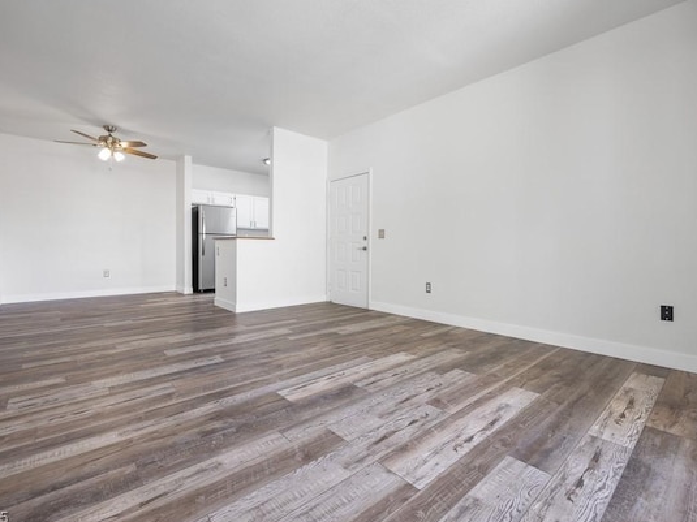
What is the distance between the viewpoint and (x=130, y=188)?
19.9 ft

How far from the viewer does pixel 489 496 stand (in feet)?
3.77

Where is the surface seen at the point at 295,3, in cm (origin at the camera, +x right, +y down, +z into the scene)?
(-37, -178, 231)

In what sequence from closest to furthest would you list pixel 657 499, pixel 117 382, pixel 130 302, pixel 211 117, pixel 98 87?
1. pixel 657 499
2. pixel 117 382
3. pixel 98 87
4. pixel 211 117
5. pixel 130 302

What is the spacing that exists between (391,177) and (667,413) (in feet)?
11.0

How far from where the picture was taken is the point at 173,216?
6.53 meters

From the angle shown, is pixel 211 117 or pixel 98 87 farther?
pixel 211 117

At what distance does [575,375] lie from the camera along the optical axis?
2236 millimetres

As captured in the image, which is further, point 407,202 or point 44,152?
point 44,152

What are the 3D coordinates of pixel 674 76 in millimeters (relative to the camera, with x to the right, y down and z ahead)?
(2282, -1297, 2322)

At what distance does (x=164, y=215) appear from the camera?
6.45m

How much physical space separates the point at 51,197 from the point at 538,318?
7024 millimetres

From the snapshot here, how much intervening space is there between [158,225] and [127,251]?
0.70 meters

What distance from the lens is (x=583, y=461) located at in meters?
1.34

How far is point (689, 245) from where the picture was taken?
2286 mm

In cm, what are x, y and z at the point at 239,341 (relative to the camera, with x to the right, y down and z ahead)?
(-96, 71, 301)

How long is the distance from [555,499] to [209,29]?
3.45 meters

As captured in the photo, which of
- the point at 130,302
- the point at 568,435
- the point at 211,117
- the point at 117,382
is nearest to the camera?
the point at 568,435

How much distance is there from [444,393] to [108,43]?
12.1 ft

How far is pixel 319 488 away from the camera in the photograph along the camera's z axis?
1182 millimetres

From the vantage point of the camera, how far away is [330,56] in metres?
2.97

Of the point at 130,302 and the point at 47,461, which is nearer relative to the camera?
the point at 47,461

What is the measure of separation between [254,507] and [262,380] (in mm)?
1073
